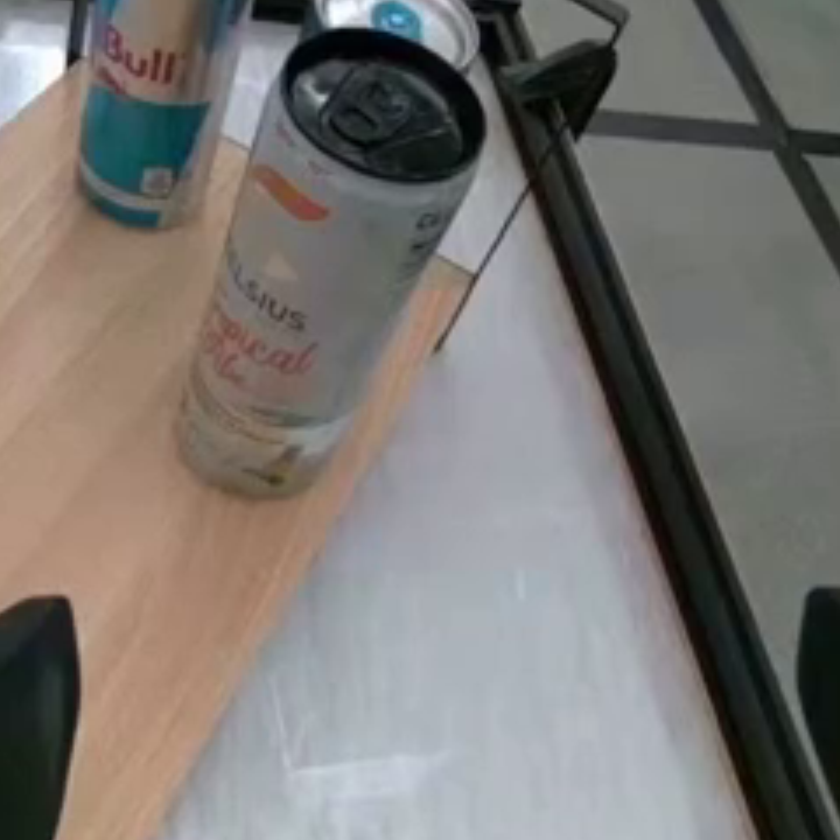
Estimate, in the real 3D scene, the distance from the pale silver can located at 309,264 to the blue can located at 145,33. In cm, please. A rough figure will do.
Around 12 cm.

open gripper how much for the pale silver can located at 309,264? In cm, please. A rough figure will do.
5 cm

